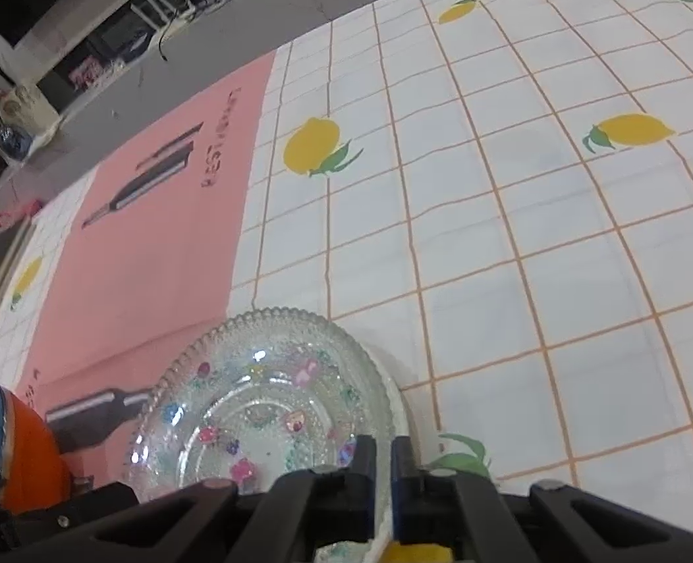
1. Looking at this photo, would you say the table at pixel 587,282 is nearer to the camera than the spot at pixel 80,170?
yes
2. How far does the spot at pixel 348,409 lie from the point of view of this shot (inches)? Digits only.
7.0
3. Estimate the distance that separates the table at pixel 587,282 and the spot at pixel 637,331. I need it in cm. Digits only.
3.3
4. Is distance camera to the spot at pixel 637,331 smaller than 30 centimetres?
yes
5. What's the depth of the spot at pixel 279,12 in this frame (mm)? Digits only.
1373
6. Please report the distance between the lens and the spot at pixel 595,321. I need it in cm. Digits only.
18.5
